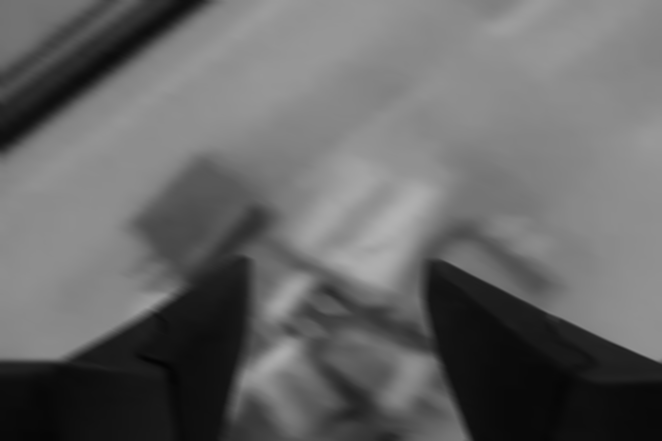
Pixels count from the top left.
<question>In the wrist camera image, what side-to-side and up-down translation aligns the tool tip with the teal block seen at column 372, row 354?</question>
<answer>right 0.8 in, then down 2.4 in</answer>
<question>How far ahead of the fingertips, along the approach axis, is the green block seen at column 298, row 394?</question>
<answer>1.6 in</answer>
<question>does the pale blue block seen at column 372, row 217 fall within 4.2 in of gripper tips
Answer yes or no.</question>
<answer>yes</answer>
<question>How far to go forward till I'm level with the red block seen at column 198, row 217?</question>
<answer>3.9 in</answer>
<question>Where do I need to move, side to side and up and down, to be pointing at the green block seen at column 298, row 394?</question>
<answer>left 0.4 in, then down 2.9 in</answer>
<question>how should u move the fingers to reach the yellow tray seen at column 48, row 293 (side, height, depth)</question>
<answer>left 5.8 in, then down 3.0 in, then forward 4.4 in</answer>
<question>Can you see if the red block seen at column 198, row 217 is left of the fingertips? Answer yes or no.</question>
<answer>yes</answer>
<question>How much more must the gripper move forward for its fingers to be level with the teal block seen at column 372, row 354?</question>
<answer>1.8 in</answer>
